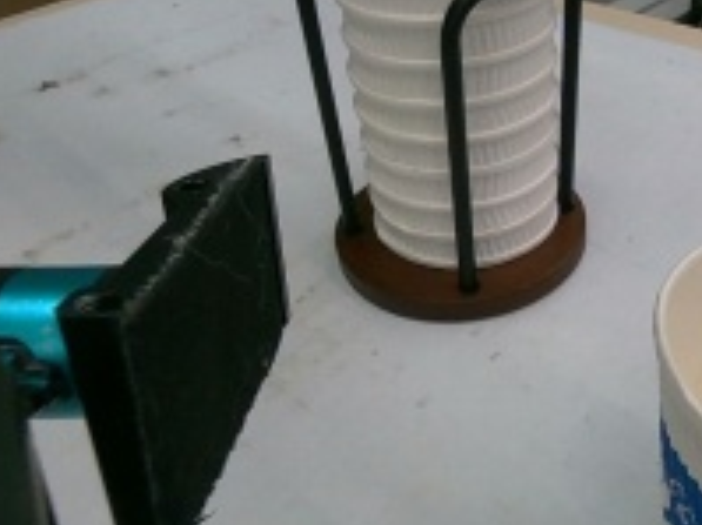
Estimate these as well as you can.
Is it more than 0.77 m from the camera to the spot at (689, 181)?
Nope.
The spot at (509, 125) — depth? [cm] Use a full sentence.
The spot at (509, 125) lies at roughly 26.3 cm from the camera.
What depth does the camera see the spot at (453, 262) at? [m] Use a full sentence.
From the viewpoint of this photo, the spot at (453, 262) is 0.295 m away.
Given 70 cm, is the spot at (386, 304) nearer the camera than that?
Yep.
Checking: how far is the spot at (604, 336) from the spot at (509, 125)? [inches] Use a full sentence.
A string stretched from the spot at (604, 336) to the spot at (509, 125) would measure 3.3 in.
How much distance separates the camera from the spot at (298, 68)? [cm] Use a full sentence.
Measured from the camera, the spot at (298, 68) is 50.4 cm away.
